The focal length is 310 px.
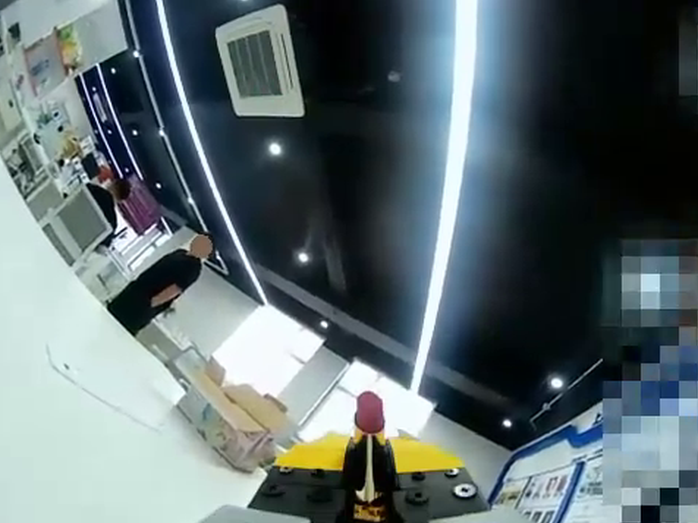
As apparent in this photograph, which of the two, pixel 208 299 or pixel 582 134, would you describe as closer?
pixel 582 134

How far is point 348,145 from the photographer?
8.750ft

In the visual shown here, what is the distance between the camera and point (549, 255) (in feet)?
7.09

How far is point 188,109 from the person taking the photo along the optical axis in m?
3.27

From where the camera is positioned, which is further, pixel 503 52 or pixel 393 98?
pixel 393 98

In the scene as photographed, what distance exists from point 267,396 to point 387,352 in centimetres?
418.4

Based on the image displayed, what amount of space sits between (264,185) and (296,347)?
3.51 metres

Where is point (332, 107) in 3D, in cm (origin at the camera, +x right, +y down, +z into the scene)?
(-16.2, -135.2, 247.5)

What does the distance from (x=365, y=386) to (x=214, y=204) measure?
4.23 meters

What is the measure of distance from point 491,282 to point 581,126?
5.513ft

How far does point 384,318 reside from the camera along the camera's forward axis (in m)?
4.10

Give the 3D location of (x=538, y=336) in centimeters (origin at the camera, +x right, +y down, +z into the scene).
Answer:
(196.1, 74.1, 269.6)

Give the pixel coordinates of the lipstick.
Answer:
[368, 416]

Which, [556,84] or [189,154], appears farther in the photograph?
[189,154]

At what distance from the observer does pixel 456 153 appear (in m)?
1.73

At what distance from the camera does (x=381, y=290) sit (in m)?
3.75

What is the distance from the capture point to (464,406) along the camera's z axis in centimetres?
433.0

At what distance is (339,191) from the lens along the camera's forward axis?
10.223 ft
